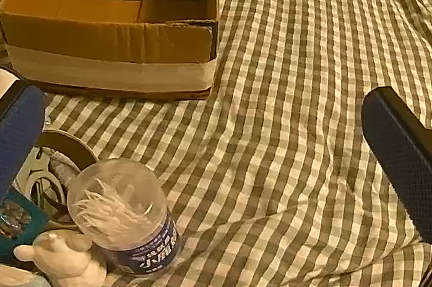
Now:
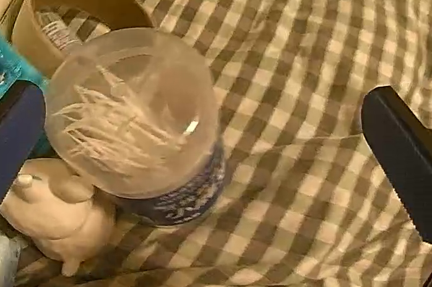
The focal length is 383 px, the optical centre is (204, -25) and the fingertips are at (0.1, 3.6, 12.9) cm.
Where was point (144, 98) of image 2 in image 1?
[125, 198]
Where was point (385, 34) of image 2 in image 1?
[297, 148]
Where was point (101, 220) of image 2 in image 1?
[98, 267]
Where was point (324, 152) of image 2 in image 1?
[243, 227]
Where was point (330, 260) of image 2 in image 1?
out of view
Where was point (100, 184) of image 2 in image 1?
[95, 240]
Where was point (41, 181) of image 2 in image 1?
[61, 238]
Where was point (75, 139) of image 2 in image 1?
[85, 218]
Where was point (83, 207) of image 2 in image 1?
[85, 255]
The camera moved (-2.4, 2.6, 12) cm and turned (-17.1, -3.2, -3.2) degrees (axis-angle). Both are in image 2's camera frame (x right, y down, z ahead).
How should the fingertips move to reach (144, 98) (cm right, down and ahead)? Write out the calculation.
Match in image 1: (125, 198)
Lens distortion: too large to triangulate
Depth ~ 12.7 cm
Right of the camera ~ -2.1 cm
Down from the camera ~ 4.3 cm
Offset = (right, down, depth) - fingertips = (-2.1, 4.3, 12.7) - (0.1, 3.6, 12.9) = (-2.2, 0.7, -0.2) cm
If I closed now, would that point be between the fingertips? maybe
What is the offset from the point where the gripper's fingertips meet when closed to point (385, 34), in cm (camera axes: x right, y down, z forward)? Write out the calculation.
Match in image 1: (297, 148)
Lens distortion: too large to triangulate
Depth ~ 24.1 cm
Right of the camera ~ 12.5 cm
Down from the camera ~ 4.1 cm
Offset = (right, down, depth) - fingertips = (12.5, 4.1, 24.1) - (0.1, 3.6, 12.9) = (12.4, 0.5, 11.2) cm
If I closed now, would that point be between the fingertips? no
